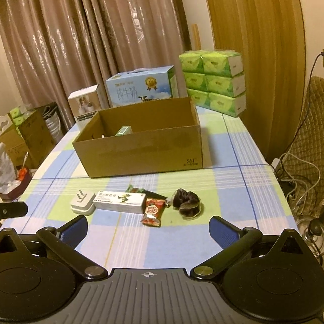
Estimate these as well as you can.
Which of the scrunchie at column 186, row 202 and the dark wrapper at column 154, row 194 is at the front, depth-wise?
The scrunchie, it seems.

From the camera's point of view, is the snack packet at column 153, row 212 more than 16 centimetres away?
yes

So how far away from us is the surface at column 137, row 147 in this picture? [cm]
Depth: 45.4 centimetres.

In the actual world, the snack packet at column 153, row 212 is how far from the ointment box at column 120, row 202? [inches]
I get 3.1 inches.

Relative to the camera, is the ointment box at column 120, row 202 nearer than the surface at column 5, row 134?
yes

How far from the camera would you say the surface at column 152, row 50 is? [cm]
Looks like 136.0 centimetres.

